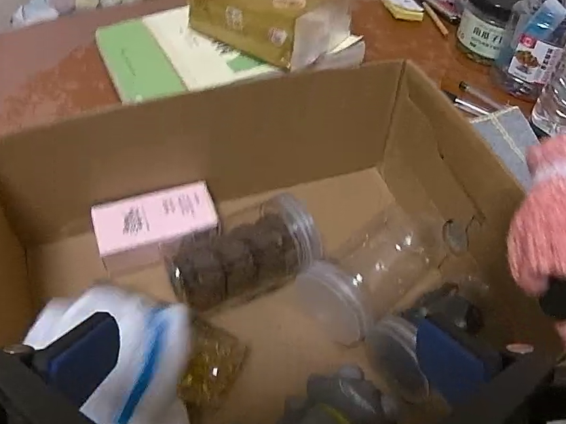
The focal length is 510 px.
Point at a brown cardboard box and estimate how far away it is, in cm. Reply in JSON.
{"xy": [359, 140], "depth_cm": 37.0}
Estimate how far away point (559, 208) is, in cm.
15.8
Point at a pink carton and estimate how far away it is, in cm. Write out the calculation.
Pixel: (140, 228)
Edge pixels: (97, 241), (216, 211)
Size in pixels = √((216 - 97)² + (241 - 211)²) = 123 px
Actual size ≈ 8.0 cm
Depth = focal length · actual size / size in pixels = 510 · 8.0 / 123 = 33.2 cm
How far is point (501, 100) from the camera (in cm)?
49.0
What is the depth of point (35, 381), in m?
0.081
